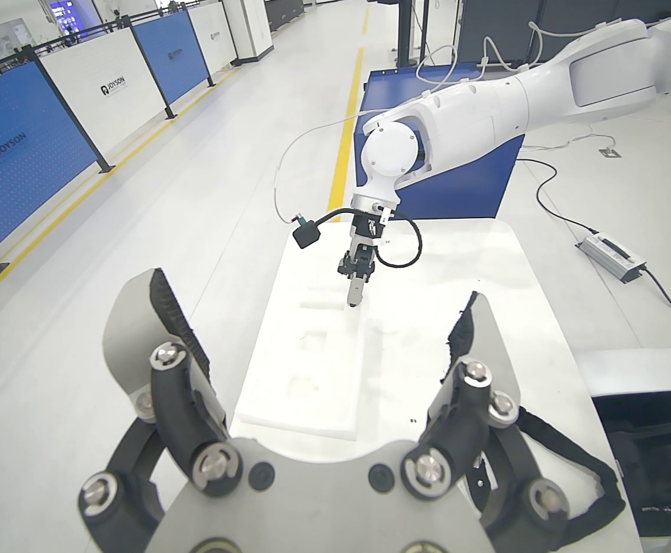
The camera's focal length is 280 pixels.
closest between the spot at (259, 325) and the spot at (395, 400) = The spot at (395, 400)
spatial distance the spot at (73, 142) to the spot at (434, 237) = 3.42 m
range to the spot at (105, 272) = 1.72 m
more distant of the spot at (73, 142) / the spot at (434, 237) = The spot at (73, 142)
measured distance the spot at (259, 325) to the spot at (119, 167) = 2.86 m
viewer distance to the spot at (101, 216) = 2.21 m
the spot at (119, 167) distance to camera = 2.86 m
